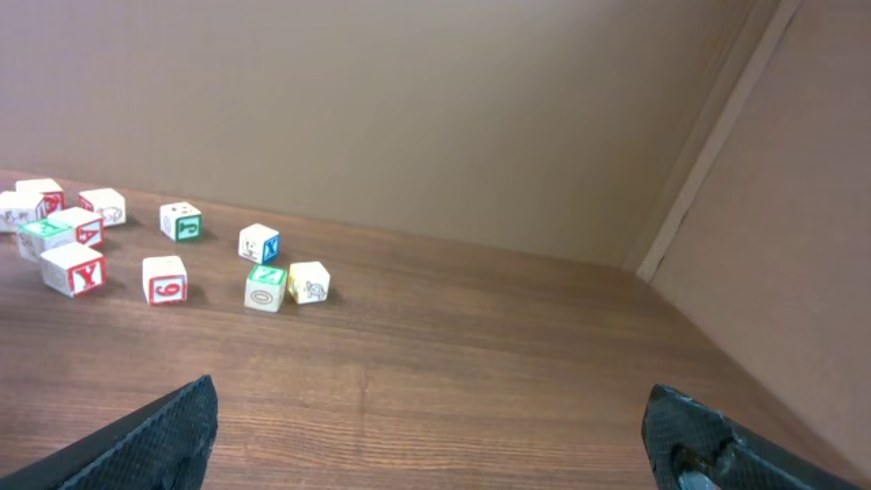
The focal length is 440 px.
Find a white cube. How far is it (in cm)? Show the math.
Location: (74, 263)
Opposite edges: (66, 246), (82, 293)
Apparent size = sqrt((82 - 66)**2 + (293 - 246)**2) = 50 px
Physical size ~ 4.2 cm
Distance from the camera = focal length * physical size / apparent size = 440 * 4.2 / 50 = 37.0 cm
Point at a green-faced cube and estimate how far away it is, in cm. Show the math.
Location: (267, 278)
Opposite edges: (261, 310), (269, 267)
Apparent size = sqrt((269 - 261)**2 + (310 - 267)**2) = 44 px
Physical size ~ 4.0 cm
Distance from the camera = focal length * physical size / apparent size = 440 * 4.0 / 44 = 40.0 cm
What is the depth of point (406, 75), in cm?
55.9
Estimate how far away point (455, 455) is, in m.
0.318
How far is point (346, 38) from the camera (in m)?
0.529
